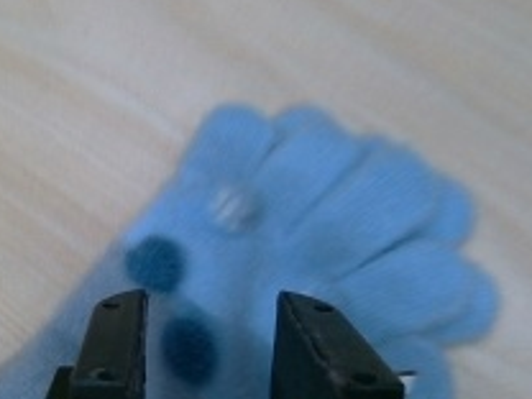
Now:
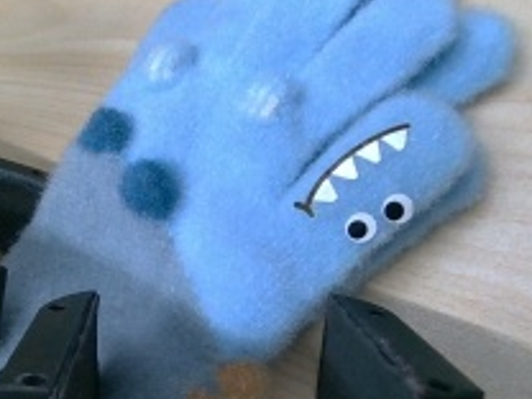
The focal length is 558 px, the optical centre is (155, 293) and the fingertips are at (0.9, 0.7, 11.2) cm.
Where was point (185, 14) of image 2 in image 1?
[235, 136]
